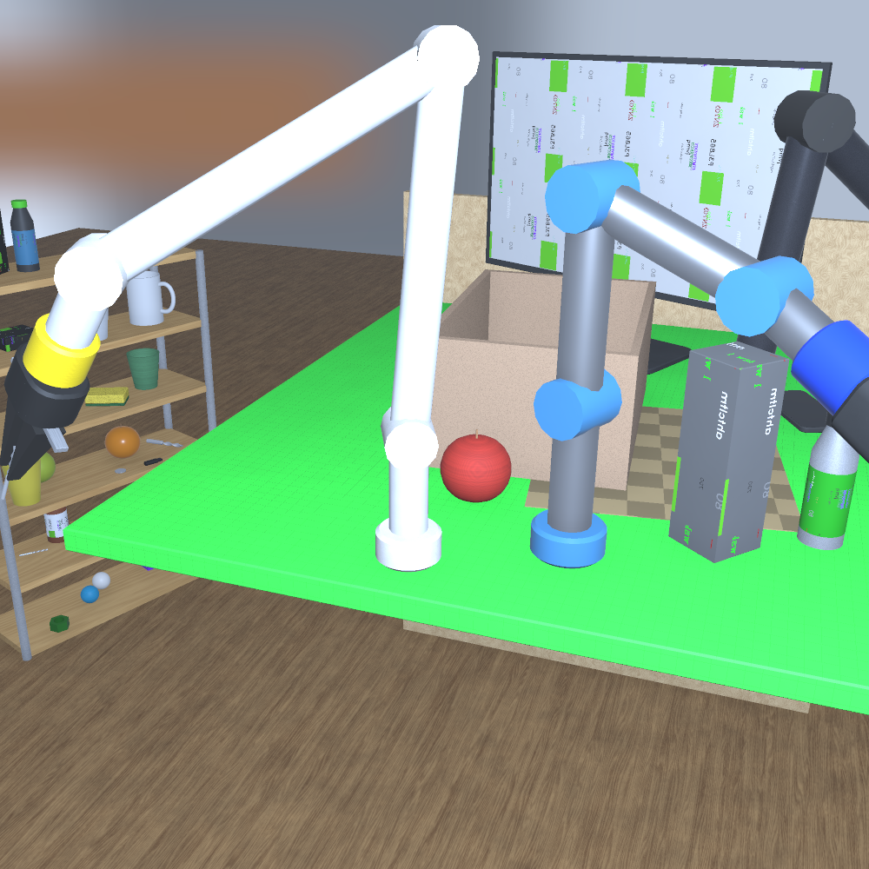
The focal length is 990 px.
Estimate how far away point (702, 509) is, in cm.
103.8
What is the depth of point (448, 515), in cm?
113.5
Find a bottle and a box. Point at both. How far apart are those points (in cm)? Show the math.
Bottle: at (827, 491), depth: about 104.5 cm
Box: at (726, 448), depth: about 99.2 cm
Gap in the image plane: about 13.0 cm
Depth gap = 104.5 - 99.2 = 5.3 cm
Total distance = sqrt(gap in the image plane^2 + depth gap^2) = sqrt(13.0^2 + 5.3^2) = 14.0 cm
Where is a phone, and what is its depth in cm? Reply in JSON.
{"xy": [804, 411], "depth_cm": 144.0}
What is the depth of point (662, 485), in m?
1.22
